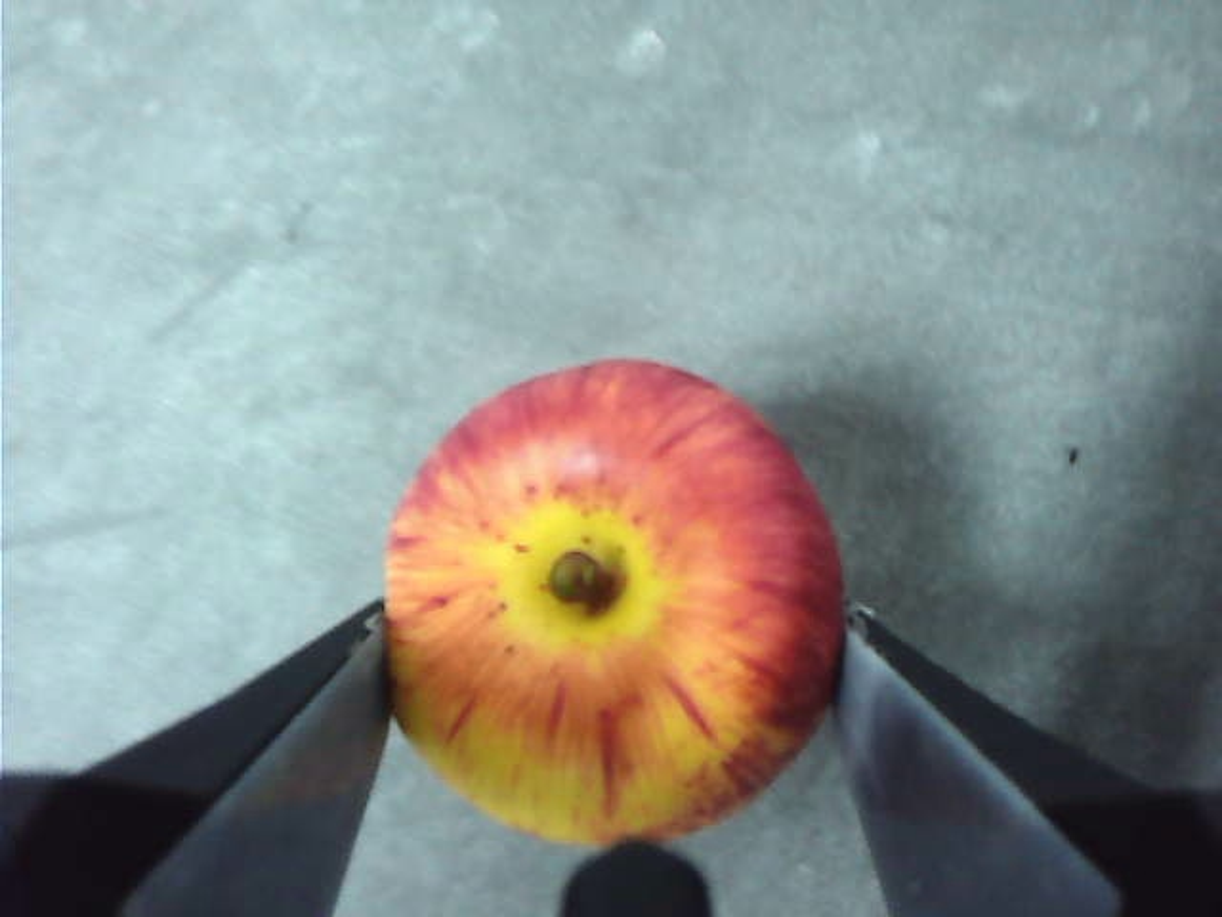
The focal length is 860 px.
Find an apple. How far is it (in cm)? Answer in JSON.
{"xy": [617, 619], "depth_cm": 11.1}
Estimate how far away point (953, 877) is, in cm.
9.2
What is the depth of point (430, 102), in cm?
26.9
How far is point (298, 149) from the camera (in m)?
0.286
